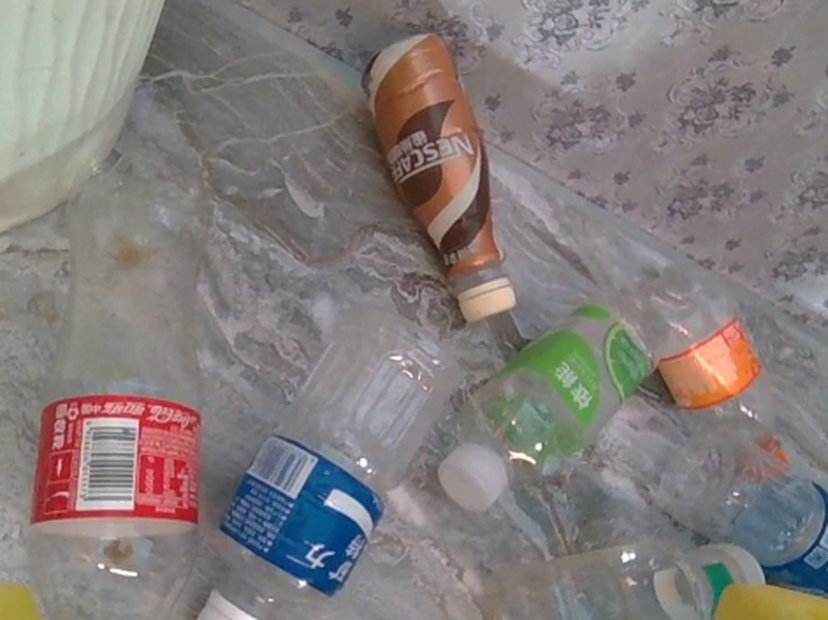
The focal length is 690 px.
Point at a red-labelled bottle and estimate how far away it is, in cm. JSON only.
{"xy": [116, 462], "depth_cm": 25.0}
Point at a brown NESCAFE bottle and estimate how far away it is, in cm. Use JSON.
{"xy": [436, 162], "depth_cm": 38.6}
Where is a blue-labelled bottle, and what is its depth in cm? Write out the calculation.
Location: (305, 515)
Opposite edges: (255, 458), (375, 525)
Span in the image = √((375 − 255)² + (525 − 458)²) = 137 px
Physical span ≈ 5.8 cm
Depth = focal length × physical span / span in the image = 690 × 5.8 / 137 = 29.2 cm
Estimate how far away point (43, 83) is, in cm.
23.5
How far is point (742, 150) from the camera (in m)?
0.465
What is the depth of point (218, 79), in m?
0.401
